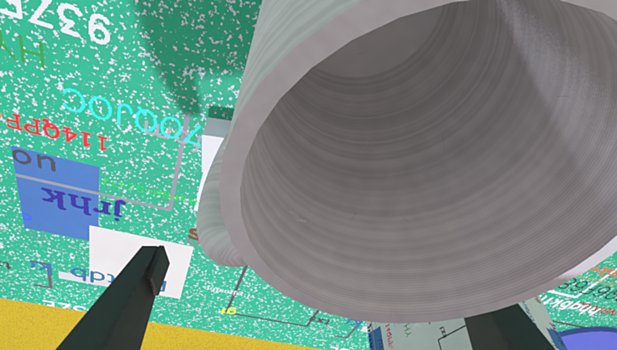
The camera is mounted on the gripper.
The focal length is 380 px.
Input: Give the straight-line distance between the mug and the tool tip. Use centimetres. Use a full sentence.
Output: The separation between the fingertips and the mug measures 5.8 centimetres.
Input: How deep is the surface at (306, 98) relative to the fingertips, in the gripper's pointing direction (centimetres)? Use a full sentence.
Output: For the fingertips to be even with the surface at (306, 98), the arm must advance 2.4 centimetres.
Input: How far is the surface at (50, 84) beyond where the jaws currently end, along the gripper axis (centimetres)? Use a full sentence.
Output: Along where the gripper points, the separation between its tips and the surface at (50, 84) is 5.8 centimetres.
Input: so is the surface at (50, 84) left of the tool tip or what
Answer yes or no.
Output: yes
Input: gap between jaw tips and the surface at (93, 36) (centimetres)? Use a full sentence.
Output: The Euclidean distance from the gripper fingertips to the surface at (93, 36) is 12.0 centimetres.
